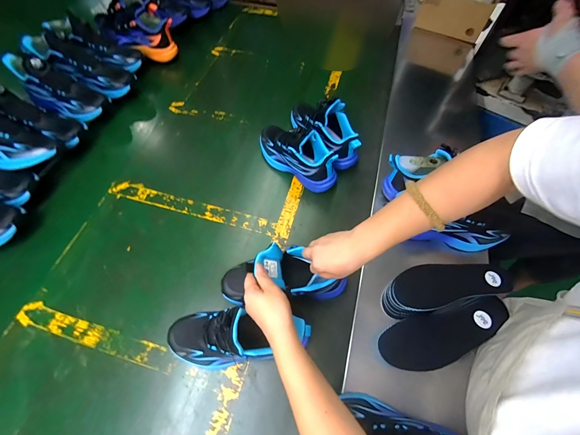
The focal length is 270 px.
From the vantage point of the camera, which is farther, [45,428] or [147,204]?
[147,204]

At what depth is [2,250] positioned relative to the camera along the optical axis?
0.589m

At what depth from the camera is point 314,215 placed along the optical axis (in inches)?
24.04

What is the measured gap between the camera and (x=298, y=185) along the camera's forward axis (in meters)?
0.649

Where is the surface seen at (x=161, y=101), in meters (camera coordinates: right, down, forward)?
(-0.417, -0.375, 0.862)

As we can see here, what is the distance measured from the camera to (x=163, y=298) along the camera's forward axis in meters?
0.533

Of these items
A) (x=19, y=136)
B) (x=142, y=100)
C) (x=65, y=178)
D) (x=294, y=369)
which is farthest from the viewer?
(x=142, y=100)

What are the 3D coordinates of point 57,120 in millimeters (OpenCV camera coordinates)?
(-587, -245, 670)

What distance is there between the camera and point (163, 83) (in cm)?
91.3

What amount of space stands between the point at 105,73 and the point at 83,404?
2.633 feet

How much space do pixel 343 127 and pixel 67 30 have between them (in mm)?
856

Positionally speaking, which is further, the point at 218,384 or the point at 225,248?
the point at 225,248

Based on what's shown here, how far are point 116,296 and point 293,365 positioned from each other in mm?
420

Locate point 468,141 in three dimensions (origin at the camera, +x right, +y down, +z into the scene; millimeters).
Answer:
(784, -333, 1168)

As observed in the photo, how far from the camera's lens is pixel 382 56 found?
3.687ft

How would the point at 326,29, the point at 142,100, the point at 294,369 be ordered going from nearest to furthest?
the point at 294,369 → the point at 142,100 → the point at 326,29

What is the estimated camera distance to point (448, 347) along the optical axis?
437mm

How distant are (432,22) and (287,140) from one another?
2.675 feet

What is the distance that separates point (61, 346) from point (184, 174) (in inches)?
16.83

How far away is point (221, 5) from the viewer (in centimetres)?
107.9

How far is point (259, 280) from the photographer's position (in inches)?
15.73

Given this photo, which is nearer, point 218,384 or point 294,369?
point 294,369

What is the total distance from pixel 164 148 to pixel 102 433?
1.990ft
